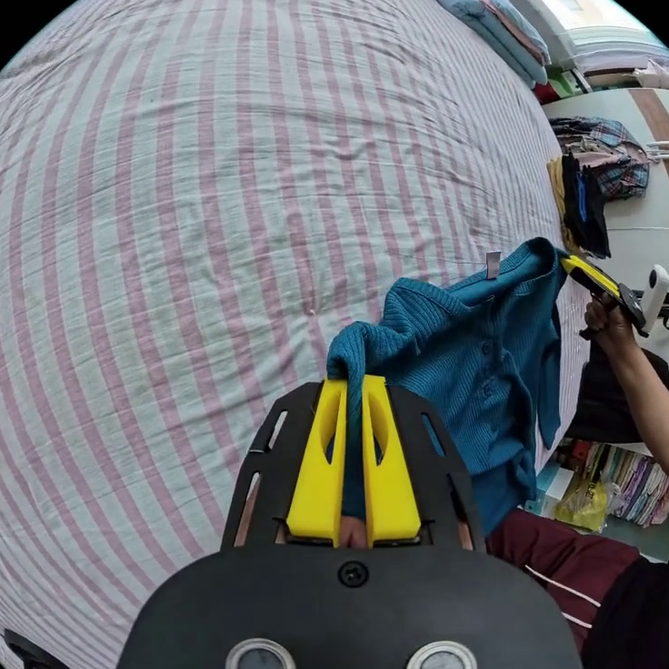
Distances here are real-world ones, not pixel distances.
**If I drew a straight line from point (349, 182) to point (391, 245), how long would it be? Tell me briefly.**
10.3 cm

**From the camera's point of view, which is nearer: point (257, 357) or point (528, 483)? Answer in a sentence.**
It looks like point (257, 357) is nearer.

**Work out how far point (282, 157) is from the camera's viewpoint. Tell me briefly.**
26.9 cm, roughly.

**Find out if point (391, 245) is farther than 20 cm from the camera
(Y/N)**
Y.

